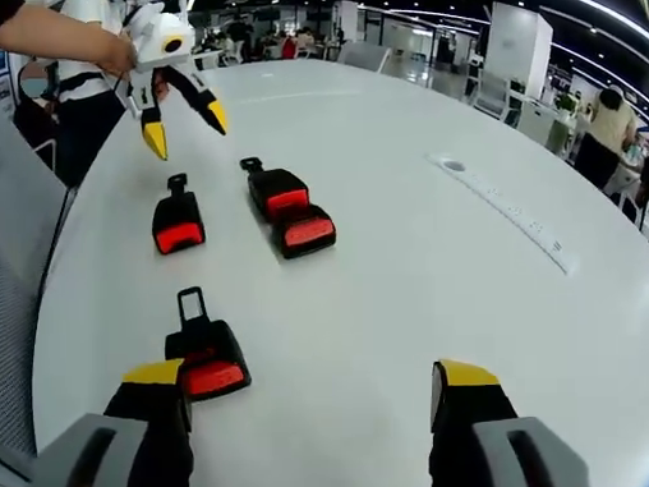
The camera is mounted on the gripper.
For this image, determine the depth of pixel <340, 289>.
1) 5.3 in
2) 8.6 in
2
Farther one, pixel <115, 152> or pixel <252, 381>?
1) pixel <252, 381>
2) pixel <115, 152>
2
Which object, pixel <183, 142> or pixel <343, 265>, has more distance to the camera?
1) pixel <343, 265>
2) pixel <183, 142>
2
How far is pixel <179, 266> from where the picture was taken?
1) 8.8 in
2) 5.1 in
1
